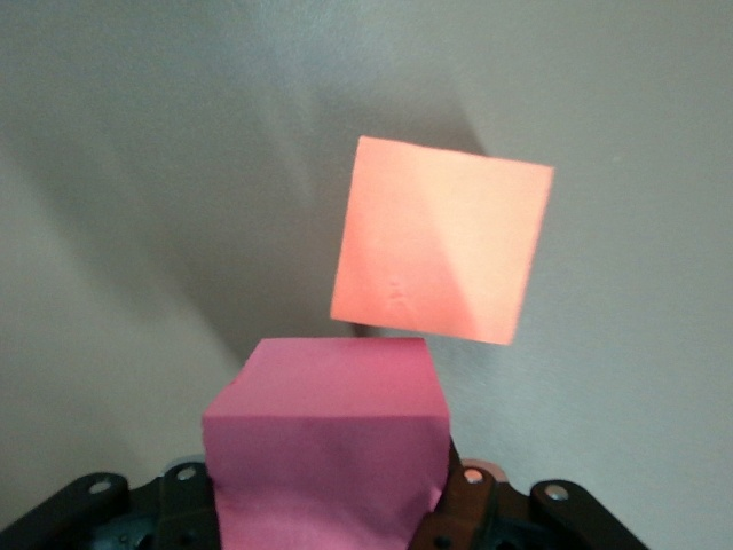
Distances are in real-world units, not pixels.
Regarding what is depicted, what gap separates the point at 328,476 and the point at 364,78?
154 millimetres

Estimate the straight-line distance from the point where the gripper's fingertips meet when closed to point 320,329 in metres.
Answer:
0.061

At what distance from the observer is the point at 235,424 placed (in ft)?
0.349

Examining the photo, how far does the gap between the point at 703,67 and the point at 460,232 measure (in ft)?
0.474

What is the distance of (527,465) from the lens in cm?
22.9

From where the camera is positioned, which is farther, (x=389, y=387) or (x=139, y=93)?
(x=139, y=93)

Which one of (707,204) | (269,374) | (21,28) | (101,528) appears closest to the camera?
(101,528)

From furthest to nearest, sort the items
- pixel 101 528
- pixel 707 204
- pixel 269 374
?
pixel 707 204 > pixel 269 374 > pixel 101 528

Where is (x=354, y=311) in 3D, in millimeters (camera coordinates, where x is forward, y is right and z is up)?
(146, -5, -10)

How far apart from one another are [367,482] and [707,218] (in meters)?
0.198

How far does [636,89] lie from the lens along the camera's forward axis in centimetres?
18.9

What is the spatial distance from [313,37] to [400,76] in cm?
3.9

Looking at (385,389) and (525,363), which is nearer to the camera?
(385,389)

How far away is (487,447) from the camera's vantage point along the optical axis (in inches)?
8.90

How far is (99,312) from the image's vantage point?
20.5cm

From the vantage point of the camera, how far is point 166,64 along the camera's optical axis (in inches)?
7.18

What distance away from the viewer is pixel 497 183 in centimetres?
13.8

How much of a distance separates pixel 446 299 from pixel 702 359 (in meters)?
0.161

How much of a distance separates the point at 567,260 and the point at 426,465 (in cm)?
13.6

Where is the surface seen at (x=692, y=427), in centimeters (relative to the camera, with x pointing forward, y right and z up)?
(22.7, 16.6, -7.6)

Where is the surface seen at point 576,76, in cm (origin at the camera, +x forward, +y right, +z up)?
(18.8, 8.8, 8.7)

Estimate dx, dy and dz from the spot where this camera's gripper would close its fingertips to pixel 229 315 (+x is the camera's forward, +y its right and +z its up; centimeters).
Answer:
(4.3, -5.5, 4.6)

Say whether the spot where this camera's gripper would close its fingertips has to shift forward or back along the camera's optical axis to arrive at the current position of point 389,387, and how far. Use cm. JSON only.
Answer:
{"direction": "back", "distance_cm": 4.4}

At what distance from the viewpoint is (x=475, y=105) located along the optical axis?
0.189 m

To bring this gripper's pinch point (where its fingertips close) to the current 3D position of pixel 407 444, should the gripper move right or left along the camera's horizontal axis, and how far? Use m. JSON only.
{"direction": "right", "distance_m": 0.019}

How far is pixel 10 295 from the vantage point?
20.2 cm

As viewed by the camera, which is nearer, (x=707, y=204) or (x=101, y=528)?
(x=101, y=528)
